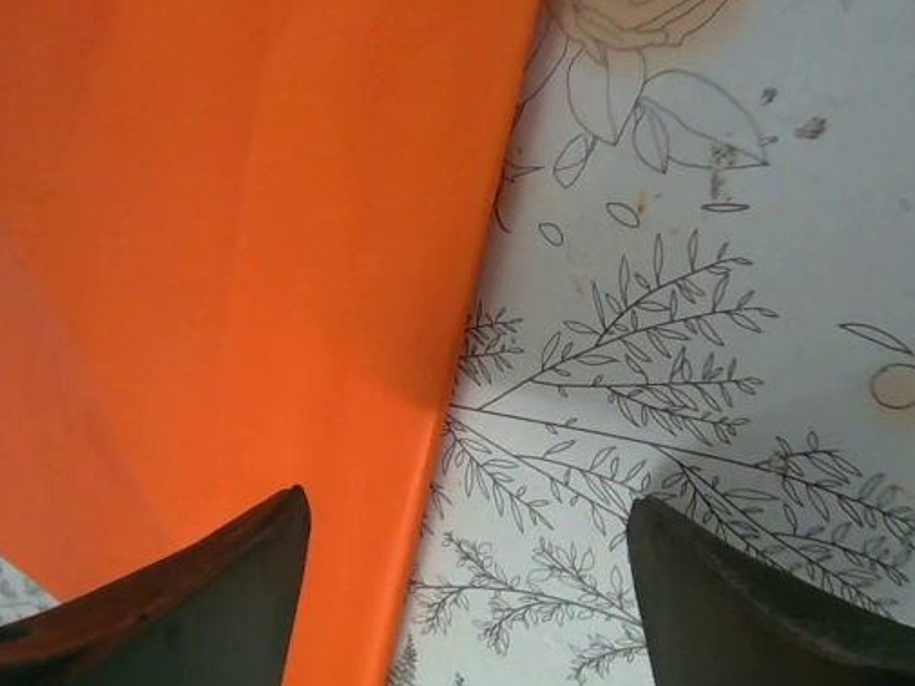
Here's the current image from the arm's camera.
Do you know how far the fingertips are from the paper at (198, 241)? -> 4.6 inches
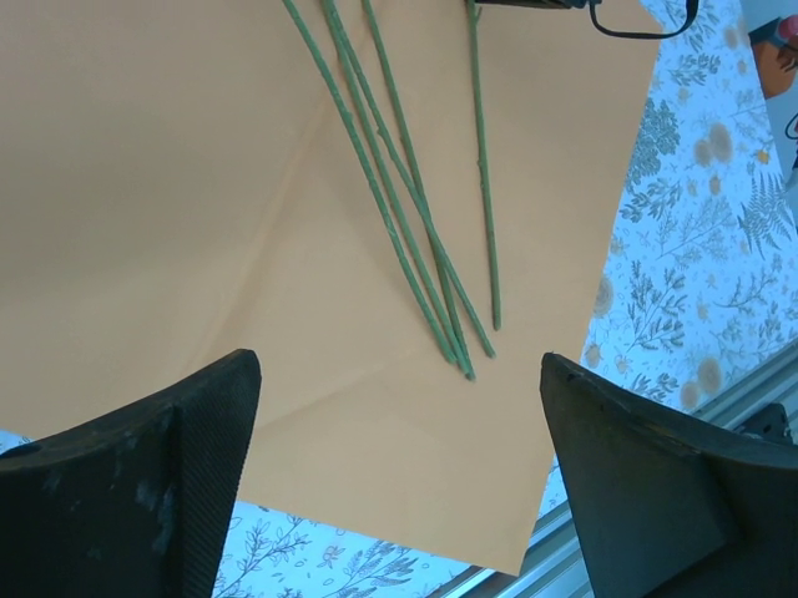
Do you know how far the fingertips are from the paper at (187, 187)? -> 7.9 inches
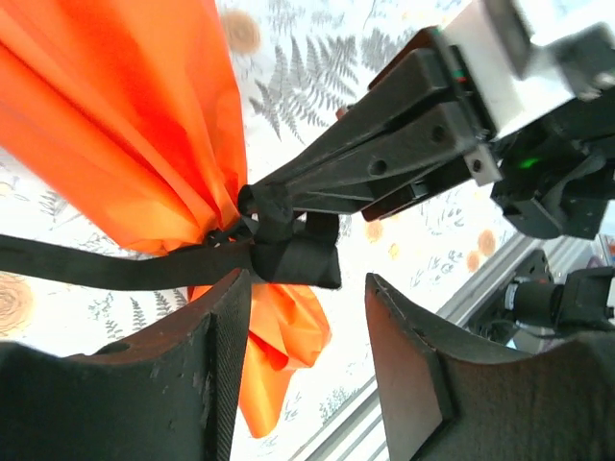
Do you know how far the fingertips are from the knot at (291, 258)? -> 2.6 inches
